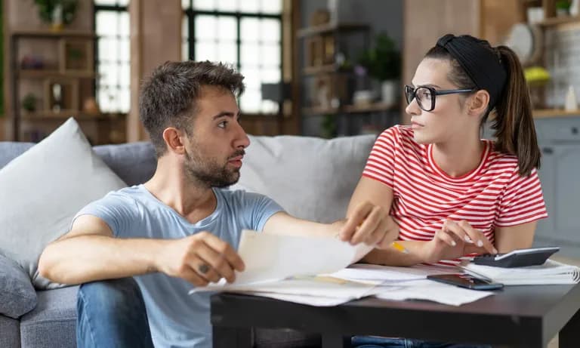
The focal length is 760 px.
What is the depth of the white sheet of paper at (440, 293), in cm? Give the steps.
Opposite edges: (374, 295), (492, 293)
Physical size across the line of sight ≈ 19.0 cm
Size in pixels = √((492 - 374)² + (295 - 293)²) = 118 px
Distance = focal length · physical size / size in pixels = 760 · 19.0 / 118 = 122.4 cm
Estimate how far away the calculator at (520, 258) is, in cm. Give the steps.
Opposite edges: (470, 261), (556, 252)
Physical size across the line of sight ≈ 16.2 cm
Size in pixels = √((556 - 470)² + (261 - 252)²) = 86 px
Distance = focal length · physical size / size in pixels = 760 · 16.2 / 86 = 143.2 cm
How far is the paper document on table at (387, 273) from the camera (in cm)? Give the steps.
Opposite edges: (334, 272), (461, 272)
Physical size across the line of sight ≈ 23.8 cm
Size in pixels = 461 - 334 = 127 px
Distance = focal length · physical size / size in pixels = 760 · 23.8 / 127 = 142.4 cm
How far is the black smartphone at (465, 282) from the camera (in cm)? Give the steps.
Opposite edges: (429, 275), (502, 288)
Physical size across the line of sight ≈ 12.8 cm
Size in pixels = √((502 - 429)² + (288 - 275)²) = 74 px
Distance = focal length · physical size / size in pixels = 760 · 12.8 / 74 = 131.5 cm
